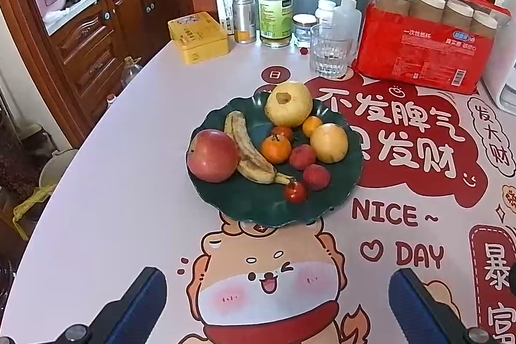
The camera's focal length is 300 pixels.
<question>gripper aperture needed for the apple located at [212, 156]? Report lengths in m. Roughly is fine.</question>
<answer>0.06</answer>
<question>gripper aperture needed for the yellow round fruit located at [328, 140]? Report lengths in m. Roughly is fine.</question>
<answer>0.05</answer>
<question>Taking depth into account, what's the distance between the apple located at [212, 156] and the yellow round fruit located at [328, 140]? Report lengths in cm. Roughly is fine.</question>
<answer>15</answer>
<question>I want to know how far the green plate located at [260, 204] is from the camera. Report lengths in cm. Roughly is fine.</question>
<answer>38</answer>
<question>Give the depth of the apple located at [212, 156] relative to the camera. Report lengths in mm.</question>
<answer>347</answer>
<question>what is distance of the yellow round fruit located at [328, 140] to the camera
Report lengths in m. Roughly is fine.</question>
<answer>0.38</answer>
